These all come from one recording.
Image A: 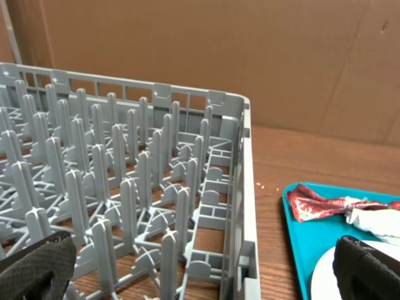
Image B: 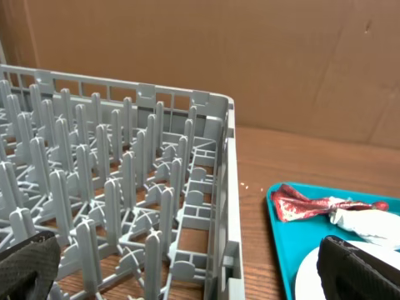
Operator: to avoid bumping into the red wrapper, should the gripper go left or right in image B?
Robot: left
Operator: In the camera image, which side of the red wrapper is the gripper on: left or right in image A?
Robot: left
